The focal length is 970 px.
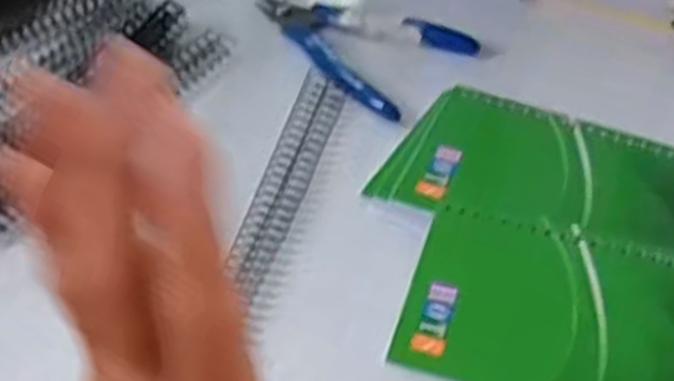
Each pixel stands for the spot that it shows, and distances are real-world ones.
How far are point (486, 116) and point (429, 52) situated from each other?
0.064m

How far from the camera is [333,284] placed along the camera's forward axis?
427mm

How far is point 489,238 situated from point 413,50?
0.140m

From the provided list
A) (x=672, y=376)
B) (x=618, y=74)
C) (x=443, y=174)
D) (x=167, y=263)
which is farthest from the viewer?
(x=618, y=74)

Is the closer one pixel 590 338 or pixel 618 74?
pixel 590 338

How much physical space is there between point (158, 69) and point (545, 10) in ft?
1.212

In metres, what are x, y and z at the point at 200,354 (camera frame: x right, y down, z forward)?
(-0.030, 0.036, 0.214)

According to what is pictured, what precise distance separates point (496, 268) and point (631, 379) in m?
0.070

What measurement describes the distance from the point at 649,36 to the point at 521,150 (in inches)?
4.82

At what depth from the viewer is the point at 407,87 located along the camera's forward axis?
0.501m

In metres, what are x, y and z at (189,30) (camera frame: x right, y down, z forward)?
(-0.080, -0.087, 0.532)

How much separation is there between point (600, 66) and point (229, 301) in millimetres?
344

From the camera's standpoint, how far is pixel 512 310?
1.301 feet

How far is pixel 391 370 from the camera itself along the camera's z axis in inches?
15.61

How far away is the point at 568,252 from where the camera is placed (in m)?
0.404

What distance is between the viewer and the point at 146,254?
0.689ft

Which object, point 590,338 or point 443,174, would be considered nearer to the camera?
point 590,338

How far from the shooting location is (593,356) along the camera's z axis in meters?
0.382

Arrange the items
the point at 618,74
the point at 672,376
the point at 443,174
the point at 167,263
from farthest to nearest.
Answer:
the point at 618,74, the point at 443,174, the point at 672,376, the point at 167,263

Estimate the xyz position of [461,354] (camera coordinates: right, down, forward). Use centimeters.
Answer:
(5.1, 6.7, 39.4)

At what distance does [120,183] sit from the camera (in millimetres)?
205

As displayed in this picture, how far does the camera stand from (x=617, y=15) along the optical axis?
0.527 metres

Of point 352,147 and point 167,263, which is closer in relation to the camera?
point 167,263
